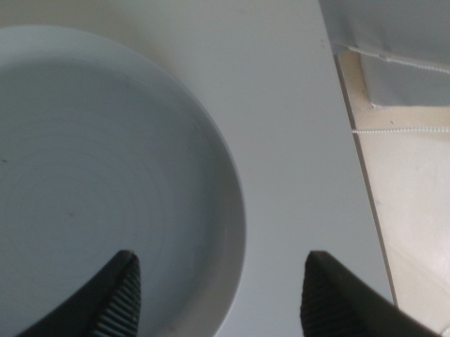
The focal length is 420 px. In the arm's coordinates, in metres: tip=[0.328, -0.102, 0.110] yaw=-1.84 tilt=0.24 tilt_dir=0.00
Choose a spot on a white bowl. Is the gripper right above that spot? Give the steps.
White bowl: pixel (42, 168)
Where the gripper would land: (226, 207)
Offset right in the image: about -0.092 m
Offset up in the image: about 0.019 m
Image right, in the arm's axes = (cos(yaw), sin(yaw)) = (cos(-1.84), sin(-1.84)) = (-0.266, -0.964)
Image up, in the arm's axes = (-sin(yaw), cos(yaw)) = (0.964, -0.266)
Move = offset right * image right + offset up * image up = -0.092 * (-0.266, -0.964) + 0.019 * (0.964, -0.266) = (0.043, 0.084) m
Goal = tip + move = (0.328, -0.102) + (0.043, 0.084) = (0.371, -0.018) m
Length of the move = sqrt(0.043^2 + 0.084^2) = 0.094 m
Lined up (within 0.02 m)? 0.094 >= 0.02, so no
